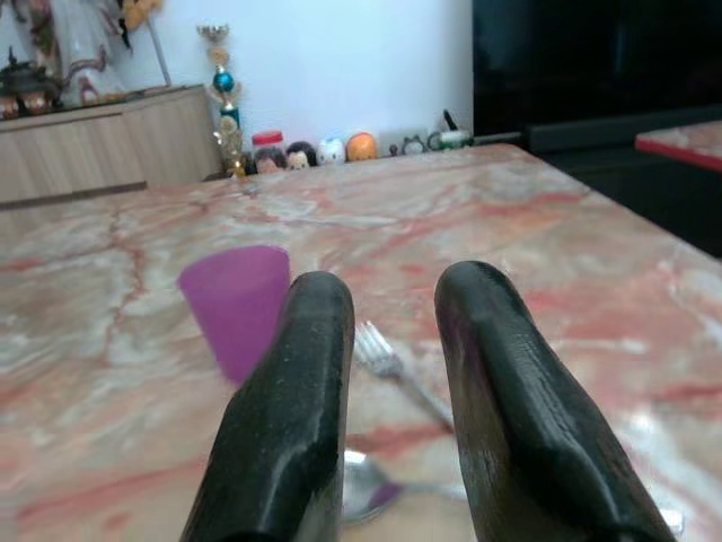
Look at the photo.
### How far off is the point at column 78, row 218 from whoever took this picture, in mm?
808 millimetres

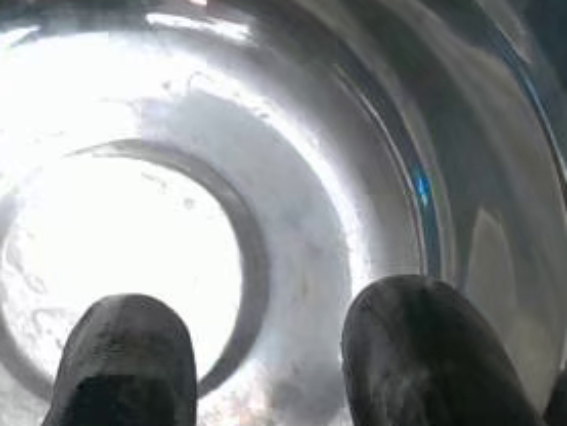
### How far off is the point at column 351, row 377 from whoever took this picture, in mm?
97 millimetres

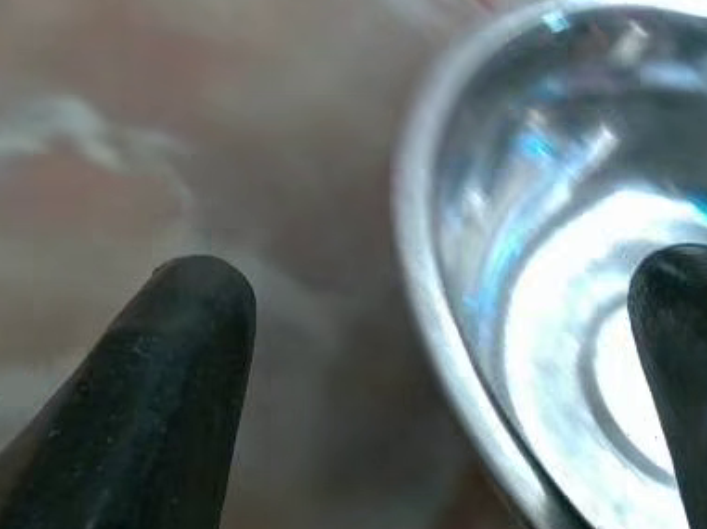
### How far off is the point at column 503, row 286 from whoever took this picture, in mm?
153 millimetres

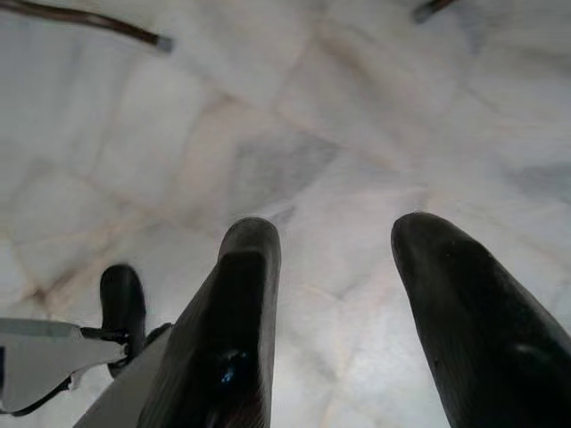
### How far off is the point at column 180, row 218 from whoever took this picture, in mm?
651 millimetres

